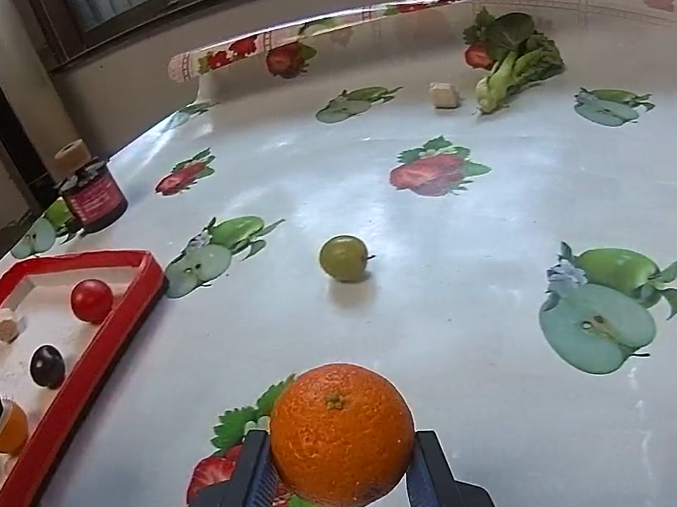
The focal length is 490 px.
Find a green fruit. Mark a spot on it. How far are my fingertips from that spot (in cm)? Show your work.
Where the fingertips would meet: at (341, 453), depth ≈ 12.9 cm
Green fruit: at (345, 257), depth ≈ 26.8 cm
Ahead = object depth - fingertip depth = 26.8 - 12.9 = 13.9 cm
Right of the fingertips ≈ 0.3 cm
Down from the fingertips ≈ -7.0 cm
Distance = √(ahead² + right² + down²) = √(13.9² + 0.3² + (-7.0)²) = 15.6 cm
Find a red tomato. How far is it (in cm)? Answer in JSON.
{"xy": [93, 297], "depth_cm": 31.3}
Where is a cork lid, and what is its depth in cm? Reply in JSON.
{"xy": [76, 154], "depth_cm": 40.1}
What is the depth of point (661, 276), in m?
0.220
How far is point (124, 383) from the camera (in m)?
0.276
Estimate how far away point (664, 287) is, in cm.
21.5
